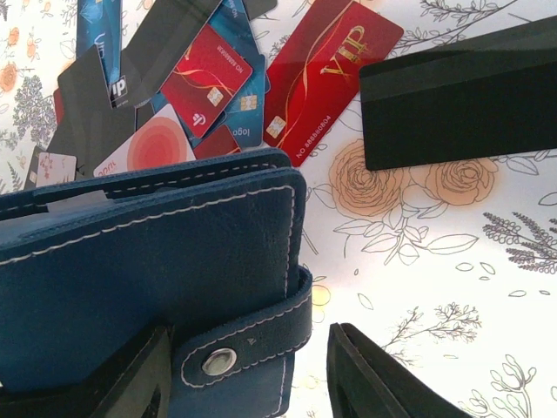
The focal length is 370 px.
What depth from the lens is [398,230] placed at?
7.21 inches

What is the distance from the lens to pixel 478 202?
170 mm

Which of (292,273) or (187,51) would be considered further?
(187,51)

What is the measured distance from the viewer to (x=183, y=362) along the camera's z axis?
3.74 inches

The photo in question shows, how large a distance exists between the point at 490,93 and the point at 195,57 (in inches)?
6.64

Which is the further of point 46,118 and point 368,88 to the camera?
point 46,118

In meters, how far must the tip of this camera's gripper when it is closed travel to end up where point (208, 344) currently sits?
0.012

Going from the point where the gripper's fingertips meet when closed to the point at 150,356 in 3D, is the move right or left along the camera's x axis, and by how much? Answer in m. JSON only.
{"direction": "left", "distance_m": 0.020}

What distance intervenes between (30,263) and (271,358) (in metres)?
0.072

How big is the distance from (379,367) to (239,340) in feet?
0.141

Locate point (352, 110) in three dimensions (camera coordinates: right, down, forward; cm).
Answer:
(3.7, -5.1, 19.6)

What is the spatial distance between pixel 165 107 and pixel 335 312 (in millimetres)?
170

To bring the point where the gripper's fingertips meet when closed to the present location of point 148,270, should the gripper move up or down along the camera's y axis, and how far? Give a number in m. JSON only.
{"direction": "up", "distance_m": 0.022}

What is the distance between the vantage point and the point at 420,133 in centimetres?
18.0

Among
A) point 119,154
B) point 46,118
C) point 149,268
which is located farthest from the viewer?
point 46,118

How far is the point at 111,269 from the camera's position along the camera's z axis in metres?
0.073

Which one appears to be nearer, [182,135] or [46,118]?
[182,135]

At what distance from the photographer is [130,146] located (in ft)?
0.857

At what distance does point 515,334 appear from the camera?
0.161m

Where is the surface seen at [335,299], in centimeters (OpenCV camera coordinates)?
(2.9, 4.6, 19.5)

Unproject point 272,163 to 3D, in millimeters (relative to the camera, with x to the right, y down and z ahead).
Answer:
(-2, -11, 90)

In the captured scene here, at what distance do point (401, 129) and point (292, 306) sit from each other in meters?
0.116

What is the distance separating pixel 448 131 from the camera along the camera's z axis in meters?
0.175

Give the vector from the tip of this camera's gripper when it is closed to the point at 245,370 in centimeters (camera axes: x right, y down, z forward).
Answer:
(-0.3, 1.3, 1.4)

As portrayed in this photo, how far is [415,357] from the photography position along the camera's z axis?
17.7 cm

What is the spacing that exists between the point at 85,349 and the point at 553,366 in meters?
0.172

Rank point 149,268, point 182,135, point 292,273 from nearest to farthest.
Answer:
point 149,268 → point 292,273 → point 182,135
